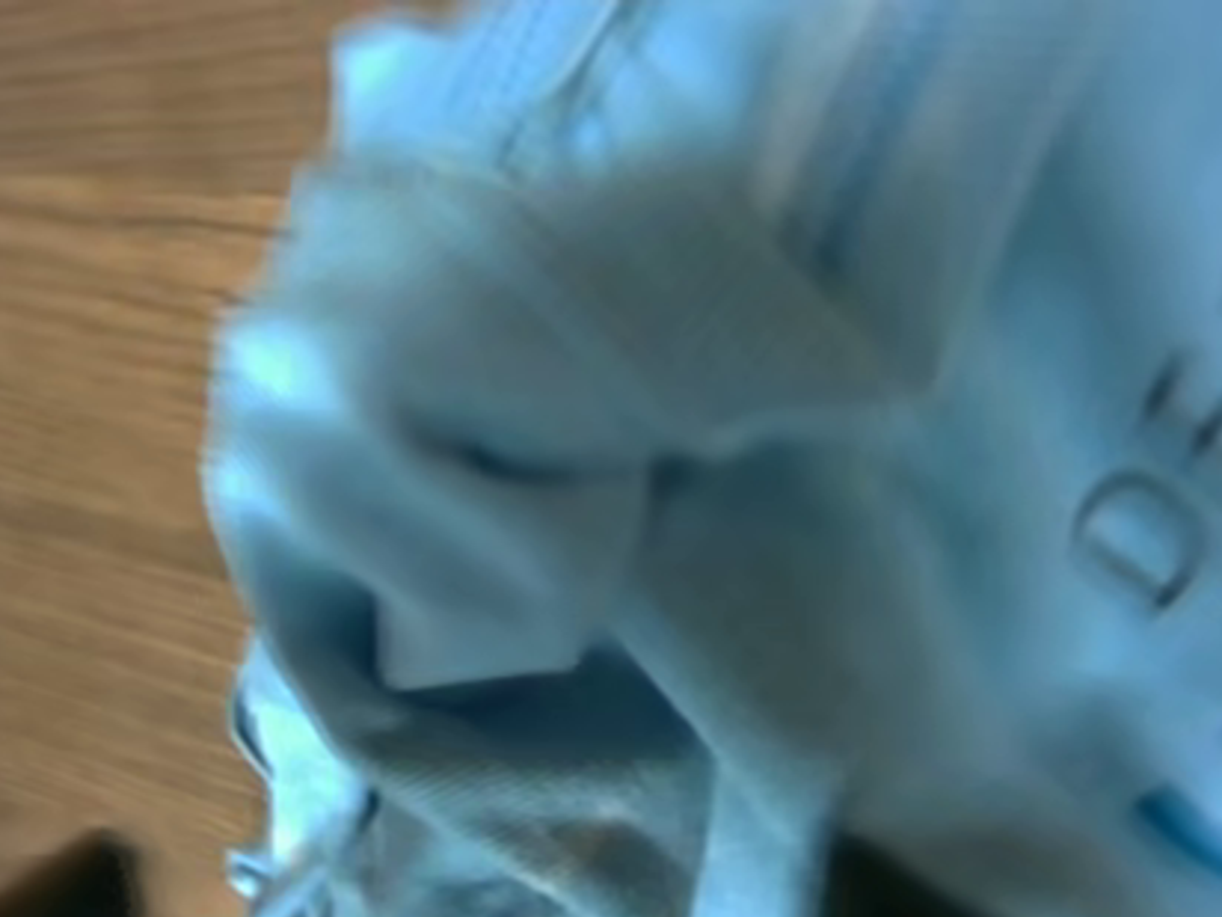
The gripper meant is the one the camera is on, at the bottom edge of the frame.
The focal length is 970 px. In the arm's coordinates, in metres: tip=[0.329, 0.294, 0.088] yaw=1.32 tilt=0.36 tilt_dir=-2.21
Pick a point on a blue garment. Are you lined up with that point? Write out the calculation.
Blue garment: at (820, 476)
Spot straight below the gripper: (549, 741)
Offset right in the picture ≈ 0.029 m
Offset up in the picture ≈ 0.030 m
Picture right, in the arm's axes = (cos(yaw), sin(yaw)) = (cos(1.32), sin(1.32)) = (0.248, 0.969)
Picture up, in the arm's axes = (-sin(yaw), cos(yaw)) = (-0.969, 0.248)
Move = offset right × picture right + offset up × picture up = 0.029 × (0.248, 0.969) + 0.030 × (-0.969, 0.248) = (-0.022, 0.036) m
New position = tip + move = (0.329, 0.294) + (-0.022, 0.036) = (0.307, 0.330) m
Distance to move = √((-0.022)² + 0.036²) = 0.042 m
Lined up (within 0.02 m)? 0.042 ≥ 0.02, so no
